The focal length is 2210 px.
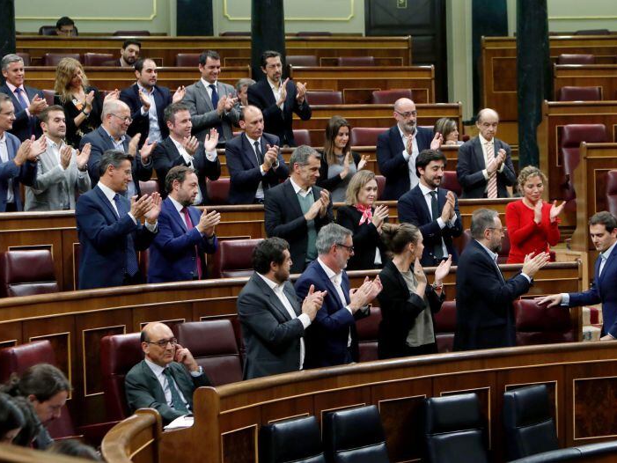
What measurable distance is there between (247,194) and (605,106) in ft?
15.8

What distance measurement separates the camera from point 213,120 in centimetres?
1174

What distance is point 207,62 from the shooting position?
40.0ft

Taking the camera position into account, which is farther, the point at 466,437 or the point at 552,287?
the point at 552,287

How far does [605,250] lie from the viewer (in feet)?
30.5

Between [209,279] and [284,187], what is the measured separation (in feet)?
1.72

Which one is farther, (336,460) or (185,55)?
(185,55)

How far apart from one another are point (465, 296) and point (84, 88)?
133 inches

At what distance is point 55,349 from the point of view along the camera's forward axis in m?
8.17

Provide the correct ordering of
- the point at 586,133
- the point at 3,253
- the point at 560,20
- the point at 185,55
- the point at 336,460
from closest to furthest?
the point at 336,460 → the point at 3,253 → the point at 586,133 → the point at 185,55 → the point at 560,20

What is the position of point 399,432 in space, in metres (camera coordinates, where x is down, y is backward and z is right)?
(0.70, -7.66, 0.31)

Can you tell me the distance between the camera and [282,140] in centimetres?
1266

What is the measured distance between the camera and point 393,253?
27.0 ft

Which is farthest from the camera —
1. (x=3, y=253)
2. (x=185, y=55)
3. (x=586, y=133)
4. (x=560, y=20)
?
(x=560, y=20)

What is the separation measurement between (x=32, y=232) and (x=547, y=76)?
7.01 metres

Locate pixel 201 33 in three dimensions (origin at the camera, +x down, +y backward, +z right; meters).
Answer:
(-1.80, -20.13, -0.98)

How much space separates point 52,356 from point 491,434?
1.62 metres

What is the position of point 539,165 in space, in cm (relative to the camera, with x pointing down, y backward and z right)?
(-44, -1482, 155)

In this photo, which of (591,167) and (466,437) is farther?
(591,167)

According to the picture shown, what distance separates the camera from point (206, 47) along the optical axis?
60.2 ft

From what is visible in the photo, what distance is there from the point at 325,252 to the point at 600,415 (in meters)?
1.33

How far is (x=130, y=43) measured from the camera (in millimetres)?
15030

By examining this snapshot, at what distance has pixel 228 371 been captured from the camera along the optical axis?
8213 mm
